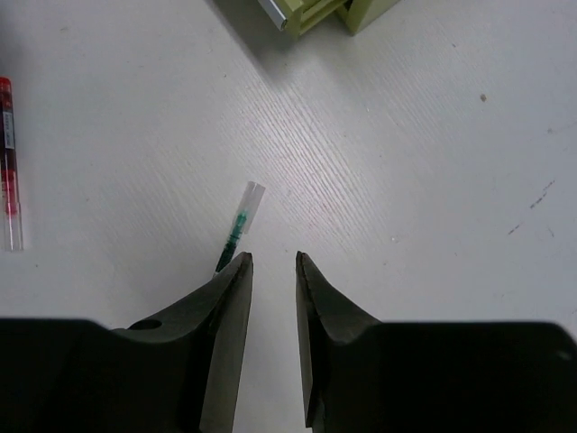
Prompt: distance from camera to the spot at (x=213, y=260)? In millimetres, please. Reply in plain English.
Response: About 307 mm.

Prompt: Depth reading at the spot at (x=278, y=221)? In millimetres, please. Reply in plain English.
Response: 312 mm or so.

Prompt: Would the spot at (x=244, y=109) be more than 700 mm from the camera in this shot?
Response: No.

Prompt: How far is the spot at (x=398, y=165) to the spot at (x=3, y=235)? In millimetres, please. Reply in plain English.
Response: roughly 347 mm

